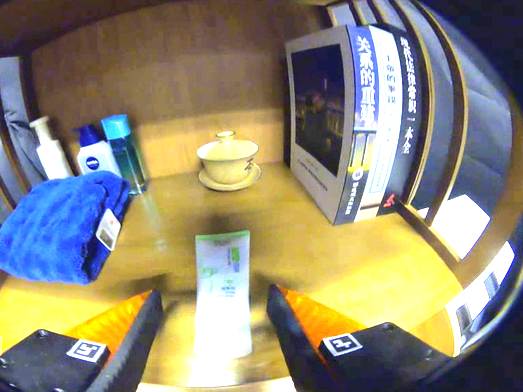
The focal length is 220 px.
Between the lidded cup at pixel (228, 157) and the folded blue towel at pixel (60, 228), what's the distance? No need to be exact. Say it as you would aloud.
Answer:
twenty-six centimetres
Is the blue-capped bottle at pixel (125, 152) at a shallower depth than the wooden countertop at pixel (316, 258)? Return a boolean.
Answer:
false
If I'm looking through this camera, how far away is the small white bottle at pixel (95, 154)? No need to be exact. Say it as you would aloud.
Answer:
twenty-eight centimetres
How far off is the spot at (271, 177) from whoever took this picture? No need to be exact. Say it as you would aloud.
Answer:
thirty-eight centimetres
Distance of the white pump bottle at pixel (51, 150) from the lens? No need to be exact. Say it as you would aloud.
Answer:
twenty-five centimetres
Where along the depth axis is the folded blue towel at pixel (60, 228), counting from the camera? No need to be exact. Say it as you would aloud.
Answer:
seventeen centimetres
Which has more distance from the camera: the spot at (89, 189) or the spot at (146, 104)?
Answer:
the spot at (146, 104)
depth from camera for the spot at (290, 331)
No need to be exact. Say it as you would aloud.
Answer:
ten centimetres
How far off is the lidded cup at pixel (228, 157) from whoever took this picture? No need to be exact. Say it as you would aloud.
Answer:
thirty-four centimetres
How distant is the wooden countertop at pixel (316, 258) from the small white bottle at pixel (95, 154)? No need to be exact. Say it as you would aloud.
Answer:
thirty-six centimetres
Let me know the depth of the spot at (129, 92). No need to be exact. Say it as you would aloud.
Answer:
twenty-eight centimetres
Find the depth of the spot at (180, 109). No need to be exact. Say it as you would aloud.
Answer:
thirty-two centimetres
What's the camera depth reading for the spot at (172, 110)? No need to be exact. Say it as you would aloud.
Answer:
thirty-two centimetres
